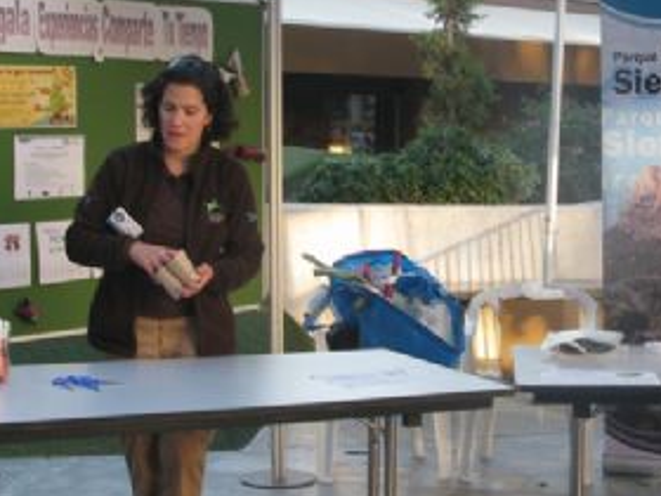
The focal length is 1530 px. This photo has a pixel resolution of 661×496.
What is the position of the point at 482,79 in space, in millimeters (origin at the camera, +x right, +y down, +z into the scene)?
(1706, -1893, 17028)

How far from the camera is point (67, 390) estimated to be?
3913mm

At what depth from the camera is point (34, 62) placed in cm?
588

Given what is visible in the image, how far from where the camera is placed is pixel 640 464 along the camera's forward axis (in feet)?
21.1

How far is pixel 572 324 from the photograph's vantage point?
22.4 ft

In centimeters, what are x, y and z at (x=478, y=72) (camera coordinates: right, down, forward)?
(164, -196, 1694)

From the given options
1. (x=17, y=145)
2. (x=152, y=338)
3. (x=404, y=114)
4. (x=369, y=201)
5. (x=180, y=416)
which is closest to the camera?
(x=180, y=416)

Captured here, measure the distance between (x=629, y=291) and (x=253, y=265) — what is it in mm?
2180

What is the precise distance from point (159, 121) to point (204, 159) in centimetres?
18

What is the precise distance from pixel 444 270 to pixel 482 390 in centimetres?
716

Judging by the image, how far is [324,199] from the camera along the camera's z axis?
475 inches

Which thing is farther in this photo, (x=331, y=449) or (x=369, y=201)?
(x=369, y=201)

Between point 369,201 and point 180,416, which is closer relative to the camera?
point 180,416

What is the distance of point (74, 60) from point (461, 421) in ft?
7.28

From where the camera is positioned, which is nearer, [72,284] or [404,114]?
[72,284]

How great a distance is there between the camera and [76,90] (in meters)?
5.99

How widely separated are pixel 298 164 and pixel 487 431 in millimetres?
8397

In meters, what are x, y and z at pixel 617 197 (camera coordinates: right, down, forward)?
(1.17, -0.21, 6.16)

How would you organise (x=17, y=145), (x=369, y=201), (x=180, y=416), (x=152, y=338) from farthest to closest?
1. (x=369, y=201)
2. (x=17, y=145)
3. (x=152, y=338)
4. (x=180, y=416)

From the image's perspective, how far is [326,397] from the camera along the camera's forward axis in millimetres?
3772

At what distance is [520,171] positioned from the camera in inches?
481

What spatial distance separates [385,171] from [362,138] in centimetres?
928

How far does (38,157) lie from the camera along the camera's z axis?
5937 mm
